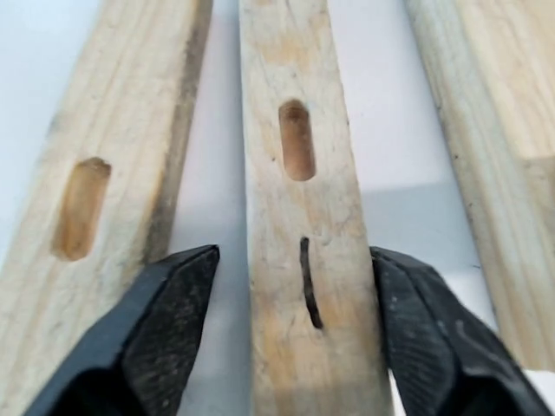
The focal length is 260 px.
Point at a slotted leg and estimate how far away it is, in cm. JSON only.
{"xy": [290, 52], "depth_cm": 10.9}
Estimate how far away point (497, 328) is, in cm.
9.7
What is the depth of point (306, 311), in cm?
7.8
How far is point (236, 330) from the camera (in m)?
0.095
